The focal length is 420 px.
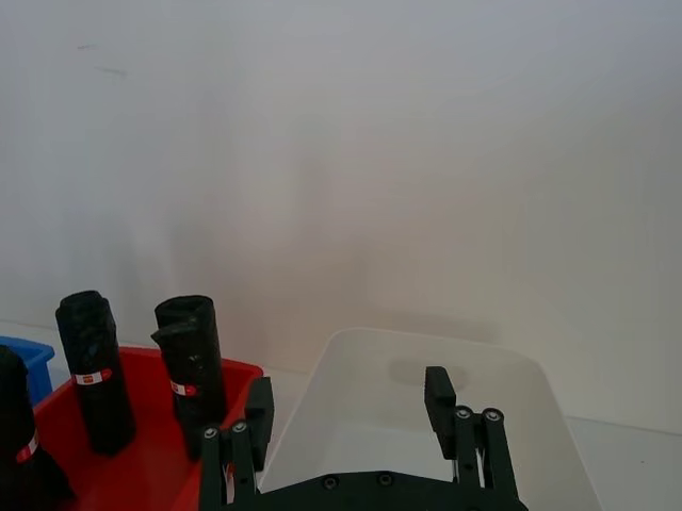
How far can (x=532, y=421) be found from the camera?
35.5 centimetres

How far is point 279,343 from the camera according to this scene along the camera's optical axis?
1.724 feet

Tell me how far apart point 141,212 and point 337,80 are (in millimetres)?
281

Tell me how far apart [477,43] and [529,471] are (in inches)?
14.46

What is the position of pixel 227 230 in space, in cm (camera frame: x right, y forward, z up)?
(-12.9, 48.4, 2.9)

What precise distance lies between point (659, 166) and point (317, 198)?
0.315 metres

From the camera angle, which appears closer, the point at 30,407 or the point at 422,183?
the point at 30,407

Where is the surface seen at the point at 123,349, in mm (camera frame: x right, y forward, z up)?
(-233, 450, -101)

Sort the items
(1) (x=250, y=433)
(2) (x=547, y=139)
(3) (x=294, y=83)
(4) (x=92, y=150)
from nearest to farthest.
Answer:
(1) (x=250, y=433)
(2) (x=547, y=139)
(3) (x=294, y=83)
(4) (x=92, y=150)

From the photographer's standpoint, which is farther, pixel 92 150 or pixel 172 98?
pixel 92 150

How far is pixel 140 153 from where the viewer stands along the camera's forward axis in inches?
18.64

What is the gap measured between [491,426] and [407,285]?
1.047 feet

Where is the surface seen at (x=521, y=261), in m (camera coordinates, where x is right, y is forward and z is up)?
(0.183, 0.421, -0.005)

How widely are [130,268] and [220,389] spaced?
0.814ft

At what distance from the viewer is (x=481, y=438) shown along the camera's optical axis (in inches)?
5.58

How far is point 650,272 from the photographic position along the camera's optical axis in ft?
1.297

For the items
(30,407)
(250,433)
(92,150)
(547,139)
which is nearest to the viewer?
(250,433)

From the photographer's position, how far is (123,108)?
1.504 ft

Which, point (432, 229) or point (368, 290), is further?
point (368, 290)

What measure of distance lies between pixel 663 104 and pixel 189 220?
1.562 ft

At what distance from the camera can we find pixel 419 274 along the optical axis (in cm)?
45.1

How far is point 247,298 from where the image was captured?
0.512 metres

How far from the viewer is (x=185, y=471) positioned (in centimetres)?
38.4
